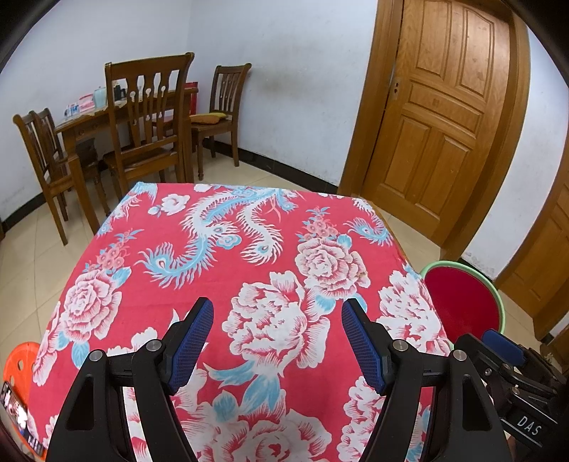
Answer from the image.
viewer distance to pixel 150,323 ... 21.0 centimeters
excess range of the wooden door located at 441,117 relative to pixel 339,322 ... 70.2 centimeters
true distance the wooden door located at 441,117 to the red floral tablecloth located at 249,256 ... 151.0 centimeters
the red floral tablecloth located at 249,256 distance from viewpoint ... 31.1 centimeters
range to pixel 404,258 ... 34.9 centimeters
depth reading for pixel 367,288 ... 29.0 centimeters
